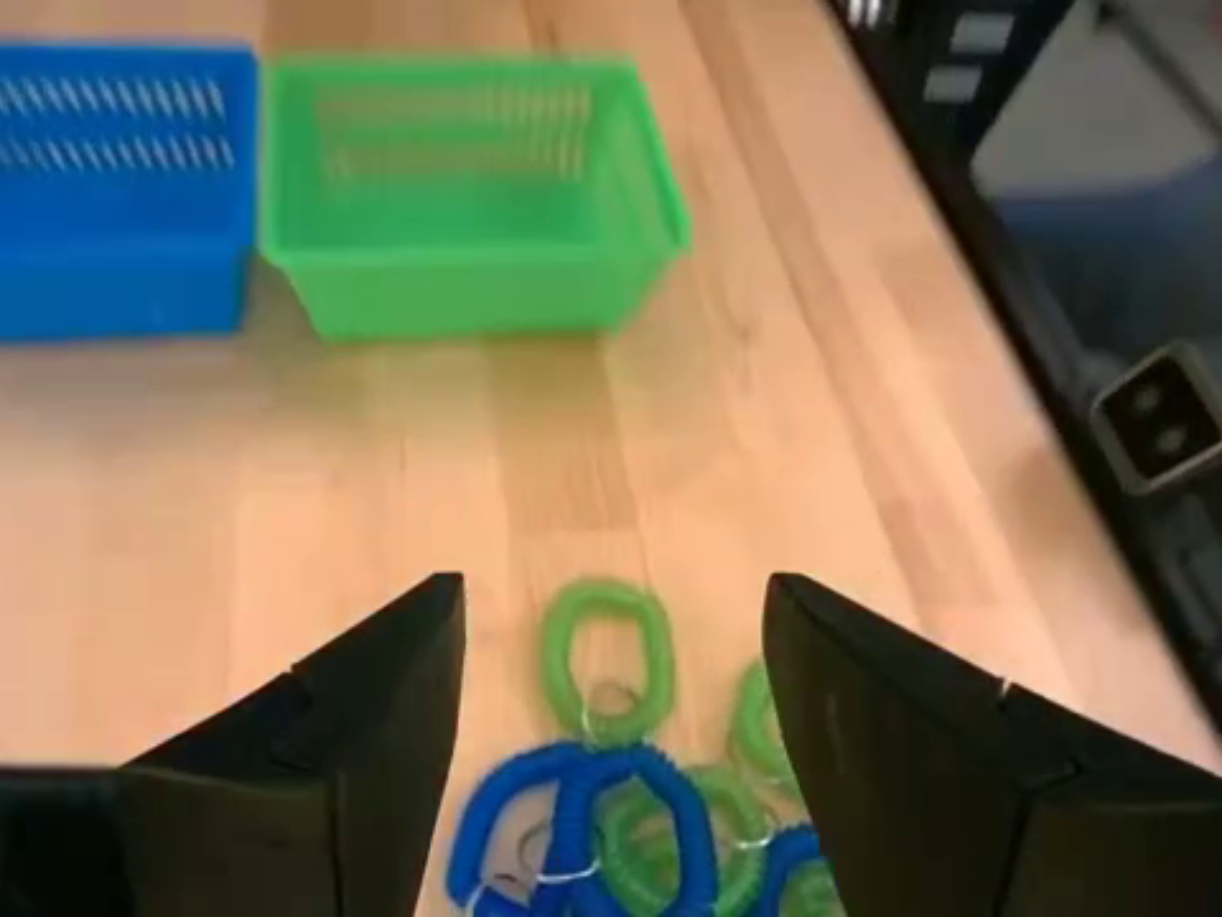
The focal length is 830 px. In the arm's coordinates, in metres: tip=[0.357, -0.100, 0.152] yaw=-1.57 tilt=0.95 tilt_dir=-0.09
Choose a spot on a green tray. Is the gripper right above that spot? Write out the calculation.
Green tray: at (472, 207)
Going straight down, the gripper lands at: (493, 831)
Offset right in the image ≈ -0.017 m
Offset up in the image ≈ 0.261 m
Image right, in the arm's axes = (cos(yaw), sin(yaw)) = (cos(-1.57), sin(-1.57)) = (0.001, -1.000)
Image up, in the arm's axes = (-sin(yaw), cos(yaw)) = (1.000, 0.001)
Move = offset right × image right + offset up × image up = -0.017 × (0.001, -1.000) + 0.261 × (1.000, 0.001) = (0.261, 0.017) m
Goal = tip + move = (0.357, -0.100) + (0.261, 0.017) = (0.618, -0.083) m
Distance to move = √(0.261² + 0.017²) = 0.262 m
Lined up (within 0.02 m)? 0.262 ≥ 0.02, so no
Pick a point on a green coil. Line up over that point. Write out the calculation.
Green coil: at (596, 597)
Going straight down, the gripper lands at: (493, 831)
Offset right in the image ≈ 0.034 m
Offset up in the image ≈ 0.077 m
Image right, in the arm's axes = (cos(yaw), sin(yaw)) = (cos(-1.57), sin(-1.57)) = (0.001, -1.000)
Image up, in the arm's axes = (-sin(yaw), cos(yaw)) = (1.000, 0.001)
Move = offset right × image right + offset up × image up = 0.034 × (0.001, -1.000) + 0.077 × (1.000, 0.001) = (0.077, -0.034) m
Goal = tip + move = (0.357, -0.100) + (0.077, -0.034) = (0.434, -0.134) m
Distance to move = √(0.077² + (-0.034)²) = 0.084 m
Lined up before the move (within 0.02 m)? 0.084 ≥ 0.02, so no
